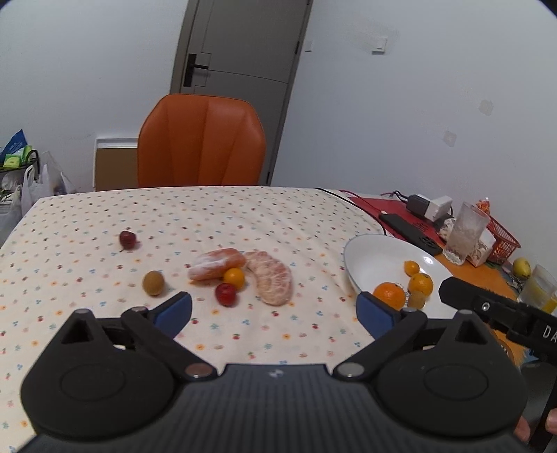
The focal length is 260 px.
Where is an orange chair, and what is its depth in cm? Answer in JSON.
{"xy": [200, 139], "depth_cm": 92.8}
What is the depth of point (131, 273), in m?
0.275
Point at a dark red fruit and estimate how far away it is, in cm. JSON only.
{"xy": [127, 239], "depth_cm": 30.2}
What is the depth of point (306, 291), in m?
0.319
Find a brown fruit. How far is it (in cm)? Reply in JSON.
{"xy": [153, 282], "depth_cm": 25.1}
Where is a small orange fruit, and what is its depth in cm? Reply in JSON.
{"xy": [234, 276], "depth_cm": 28.7}
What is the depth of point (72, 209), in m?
0.349
